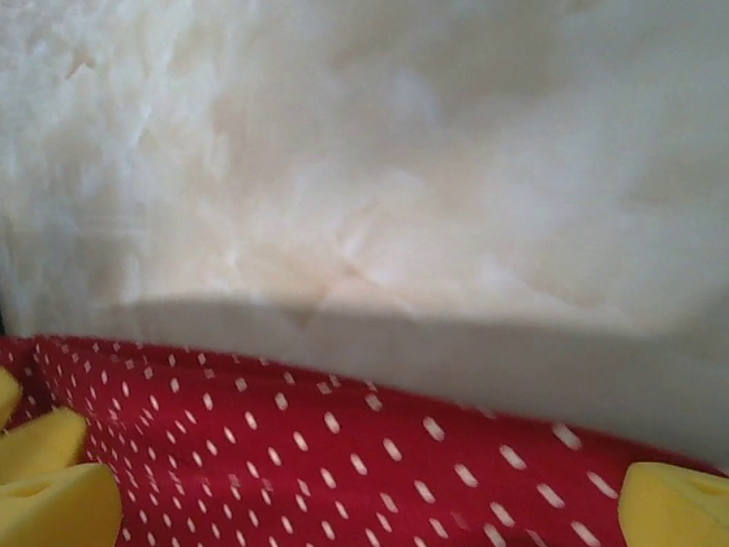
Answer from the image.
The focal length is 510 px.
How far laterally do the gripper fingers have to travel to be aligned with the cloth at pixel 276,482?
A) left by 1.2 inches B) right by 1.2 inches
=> A
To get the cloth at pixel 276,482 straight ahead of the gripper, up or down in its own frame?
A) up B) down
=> B
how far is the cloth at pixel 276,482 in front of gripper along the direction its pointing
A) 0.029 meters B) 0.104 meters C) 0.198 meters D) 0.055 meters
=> D
